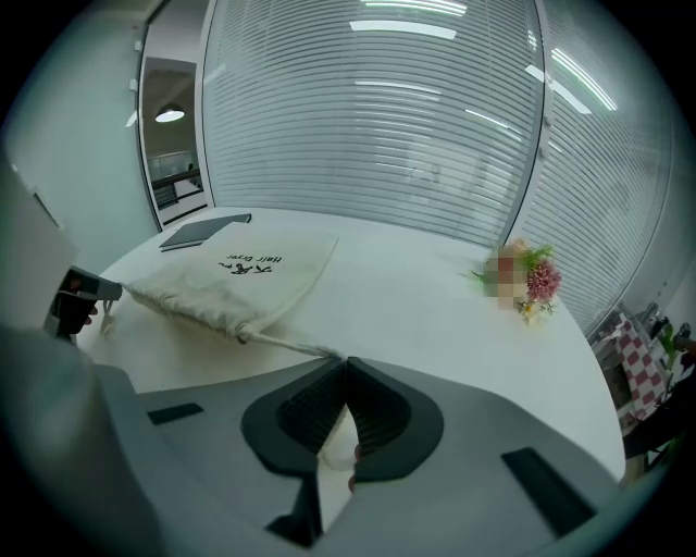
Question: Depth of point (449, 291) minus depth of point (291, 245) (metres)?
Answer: -0.045 metres.

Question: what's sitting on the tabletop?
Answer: A cream cloth drawstring pouch, a small bunch of flowers and some flat dark grey items.

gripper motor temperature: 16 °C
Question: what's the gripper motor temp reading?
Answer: The gripper motor is reading 16 °C.

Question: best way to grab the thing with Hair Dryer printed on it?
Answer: Pinch a fold of the fabric

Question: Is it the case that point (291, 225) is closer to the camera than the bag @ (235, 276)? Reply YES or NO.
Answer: NO.

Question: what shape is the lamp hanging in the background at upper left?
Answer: It's a shallow dome.

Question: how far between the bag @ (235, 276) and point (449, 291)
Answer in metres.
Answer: 0.306 metres.

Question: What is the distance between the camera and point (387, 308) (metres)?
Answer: 0.195 metres.

